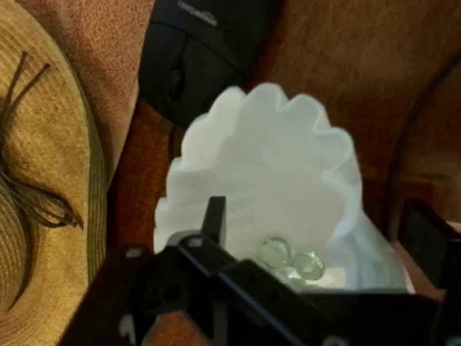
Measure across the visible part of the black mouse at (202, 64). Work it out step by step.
Real size: about 6.3 cm
Endpoints: (140, 64), (256, 64)
Size in pixels = 256 - 140 = 116 px
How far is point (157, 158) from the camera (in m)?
0.219
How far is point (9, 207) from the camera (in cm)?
21.0
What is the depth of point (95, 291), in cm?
9.3
